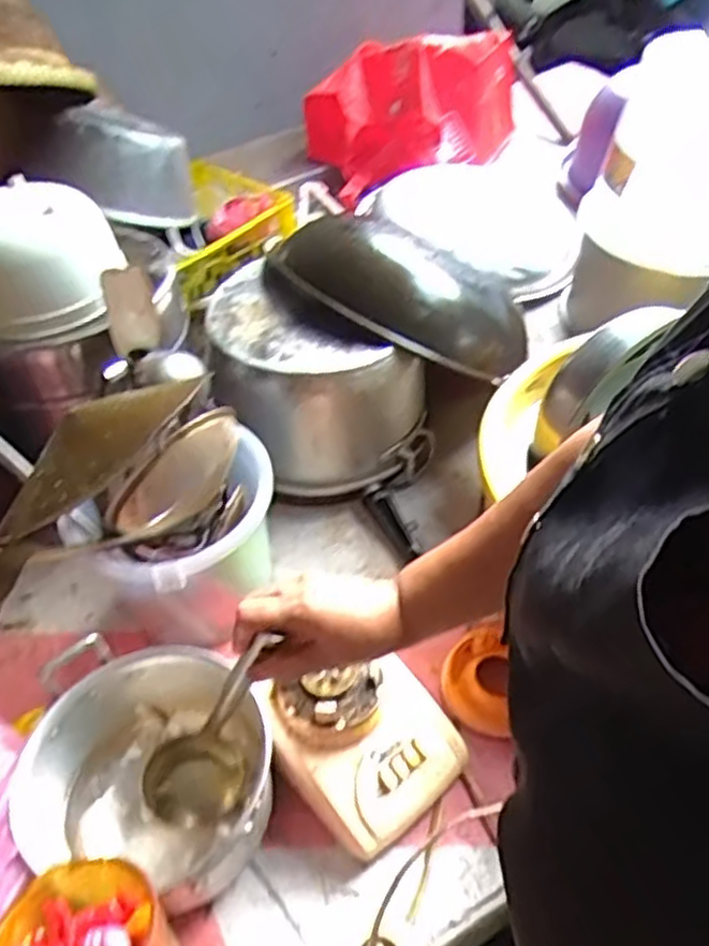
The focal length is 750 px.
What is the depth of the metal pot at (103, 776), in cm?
69.7
